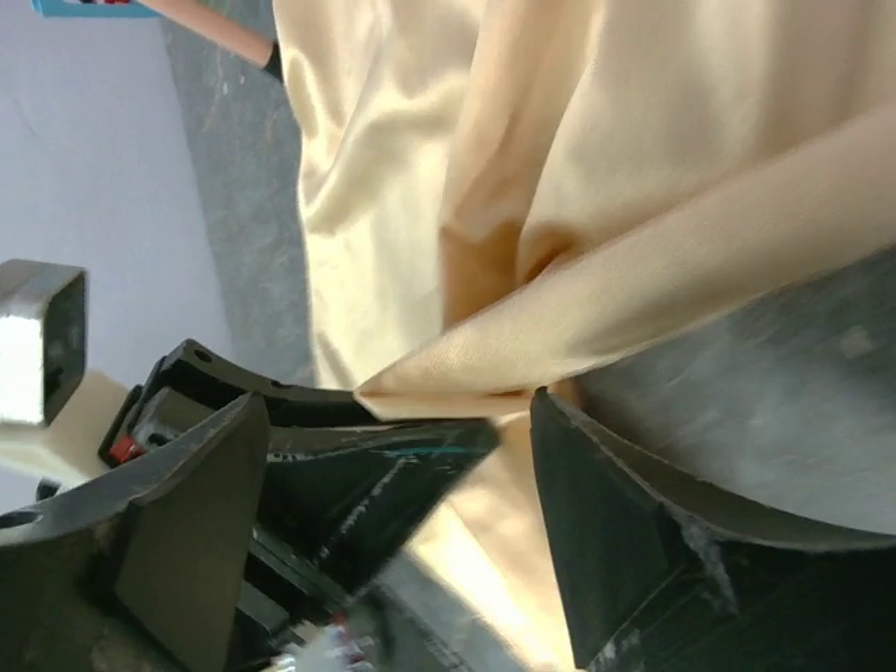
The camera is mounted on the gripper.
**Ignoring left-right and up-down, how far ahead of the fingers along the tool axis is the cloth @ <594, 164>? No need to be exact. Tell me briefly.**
Something like 7 cm.

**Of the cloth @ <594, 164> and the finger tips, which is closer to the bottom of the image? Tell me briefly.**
The finger tips are nearer the bottom of the image than the cloth @ <594, 164>.

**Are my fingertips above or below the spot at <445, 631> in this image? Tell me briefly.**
The fingertips appear above the spot at <445, 631> in the image.

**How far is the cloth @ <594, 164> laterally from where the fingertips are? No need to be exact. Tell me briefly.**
Just about 6 cm to the right.

